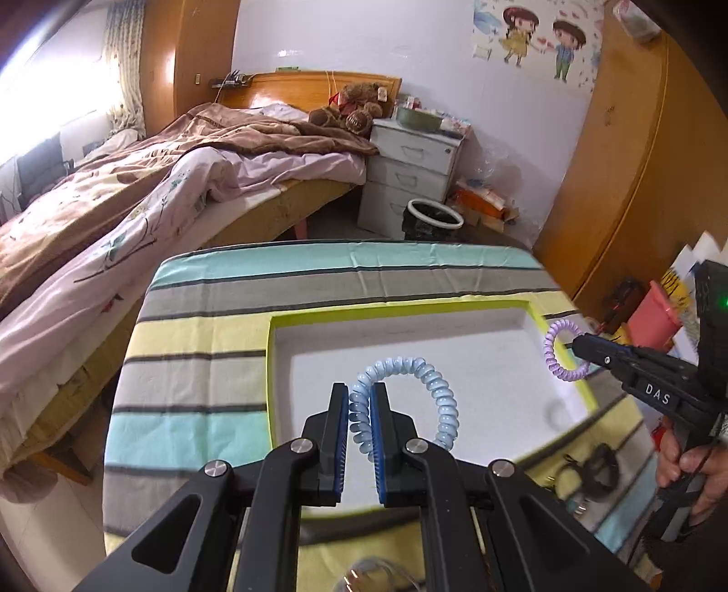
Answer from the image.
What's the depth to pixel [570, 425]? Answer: The depth is 20.9 centimeters.
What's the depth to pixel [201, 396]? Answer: The depth is 18.8 centimeters.
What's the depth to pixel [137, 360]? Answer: The depth is 19.4 centimeters.
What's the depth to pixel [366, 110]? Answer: The depth is 103.0 centimeters.
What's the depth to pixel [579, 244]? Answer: The depth is 84.6 centimeters.
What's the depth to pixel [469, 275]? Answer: The depth is 35.5 centimeters.
